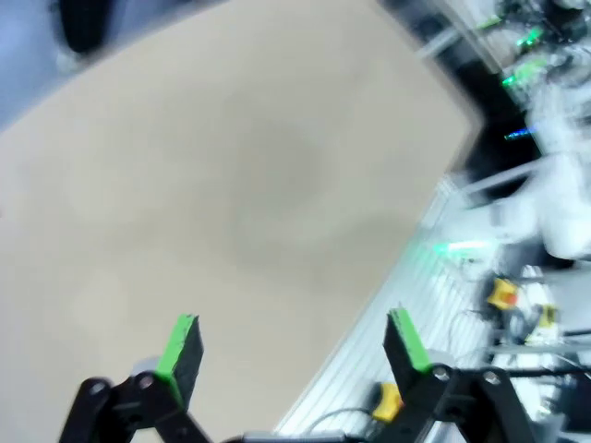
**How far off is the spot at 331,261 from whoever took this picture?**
0.530 meters.

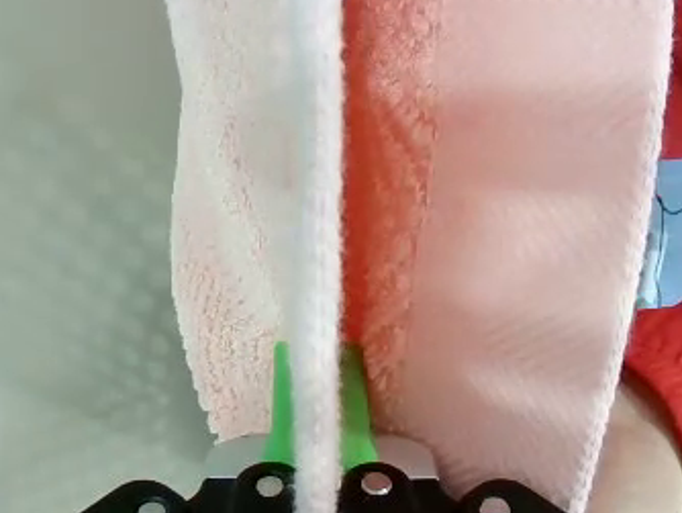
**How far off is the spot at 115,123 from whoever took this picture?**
0.448 meters.

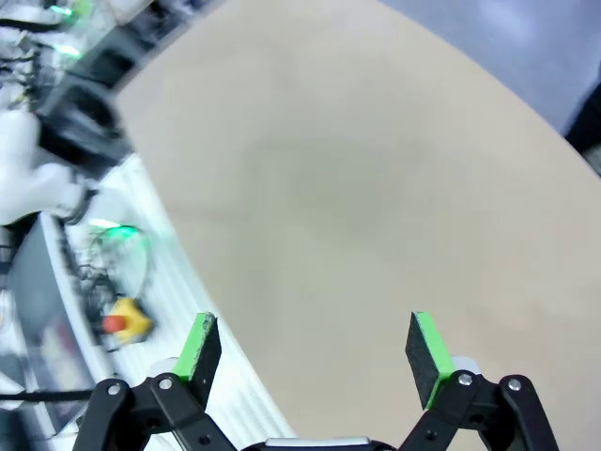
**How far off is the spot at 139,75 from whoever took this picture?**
0.742 meters.

